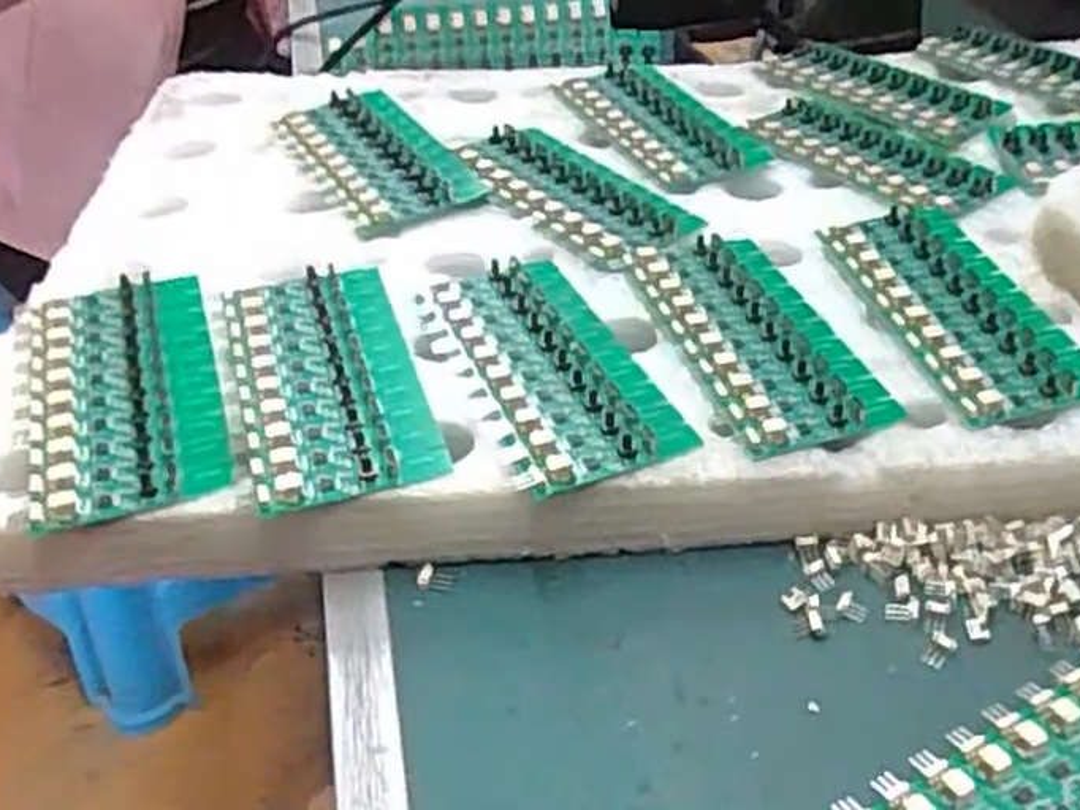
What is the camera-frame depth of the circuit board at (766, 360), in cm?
43.9
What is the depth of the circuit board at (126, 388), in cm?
40.5
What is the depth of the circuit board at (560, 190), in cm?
52.9
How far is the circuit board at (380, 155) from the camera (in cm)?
55.0
